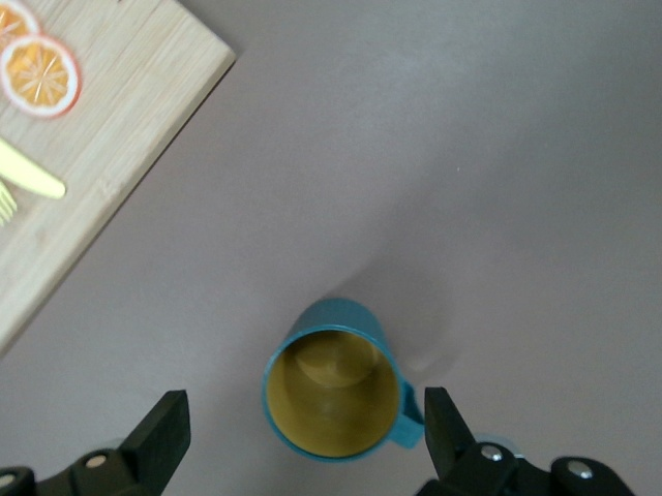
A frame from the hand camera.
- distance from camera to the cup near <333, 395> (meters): 0.312
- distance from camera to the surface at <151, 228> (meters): 0.322
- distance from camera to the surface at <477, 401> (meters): 0.321
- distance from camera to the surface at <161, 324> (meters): 0.328
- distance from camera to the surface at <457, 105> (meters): 0.305
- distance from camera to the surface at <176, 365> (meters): 0.330
